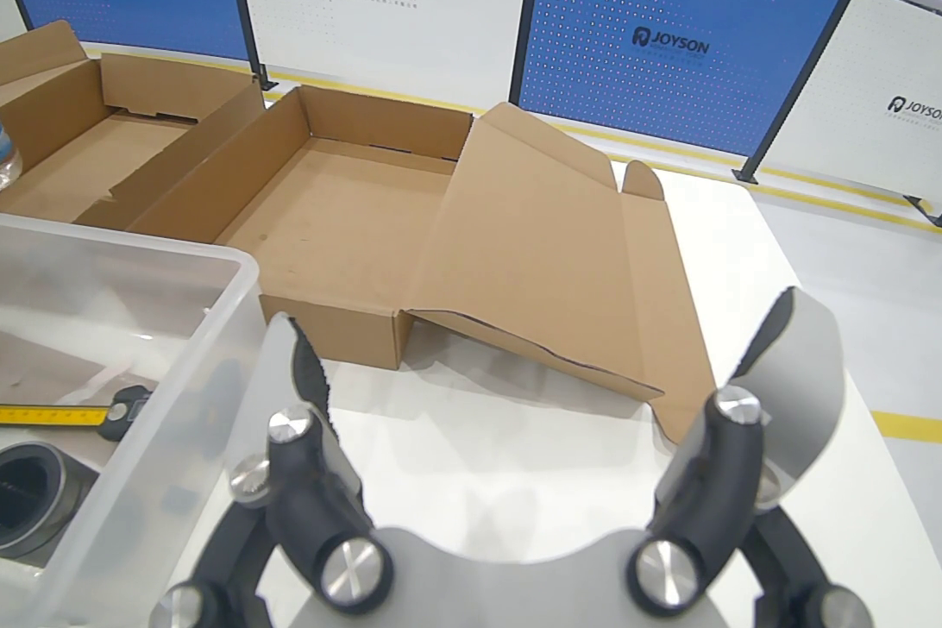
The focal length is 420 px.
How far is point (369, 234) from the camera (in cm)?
41.5
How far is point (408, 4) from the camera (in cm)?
206.7
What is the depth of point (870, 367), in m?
1.486
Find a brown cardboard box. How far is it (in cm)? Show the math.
Pixel: (521, 247)
Endpoints: (187, 176), (690, 296)
Apparent size = sqrt((690 - 187)^2 + (296 - 176)^2) = 517 px
True size ≈ 48.1 cm
Depth = focal length * true size / apparent size = 420 * 48.1 / 517 = 39.1 cm
